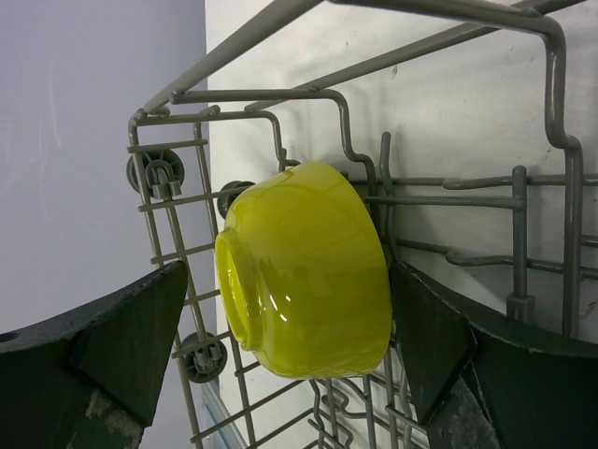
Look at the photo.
the depth move for the grey roller wheel near <206, 362> to reach the lime-yellow bowl near <302, 266>, relative to the camera, is closer
If the dish rack near <154, 168> were picked up and set down at the lime-yellow bowl near <302, 266>, it would have traveled across the image to the right.
The horizontal direction the grey roller wheel near <206, 362> must move in the image to reach the lime-yellow bowl near <302, 266> is right.
Toward the grey roller wheel near <206, 362>, the lime-yellow bowl near <302, 266> must move in the image in this vertical direction: down.
In image terms, the vertical direction the lime-yellow bowl near <302, 266> must move to reach the dish rack near <154, 168> is up.
